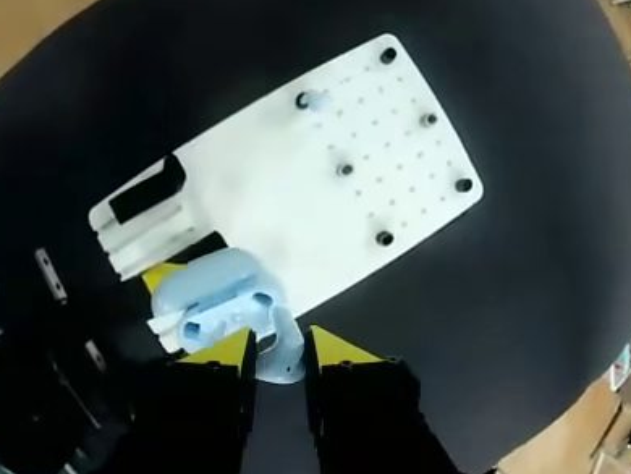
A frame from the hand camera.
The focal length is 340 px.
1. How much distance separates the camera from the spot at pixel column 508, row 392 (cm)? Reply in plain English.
Relative to the camera, the spot at pixel column 508, row 392 sits at a depth of 30.9 cm.
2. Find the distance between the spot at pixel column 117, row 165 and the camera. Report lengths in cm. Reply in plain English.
Looking through the camera, the spot at pixel column 117, row 165 is about 24.2 cm away.
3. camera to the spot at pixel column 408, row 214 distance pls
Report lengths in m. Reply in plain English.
From the viewpoint of this photo, the spot at pixel column 408, row 214 is 0.264 m away.
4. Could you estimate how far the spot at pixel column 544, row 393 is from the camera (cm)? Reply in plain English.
The spot at pixel column 544, row 393 lies at roughly 31.8 cm from the camera.
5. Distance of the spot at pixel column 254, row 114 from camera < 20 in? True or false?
True.
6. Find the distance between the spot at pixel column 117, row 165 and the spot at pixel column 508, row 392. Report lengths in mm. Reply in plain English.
Between the spot at pixel column 117, row 165 and the spot at pixel column 508, row 392, the distance is 447 mm.
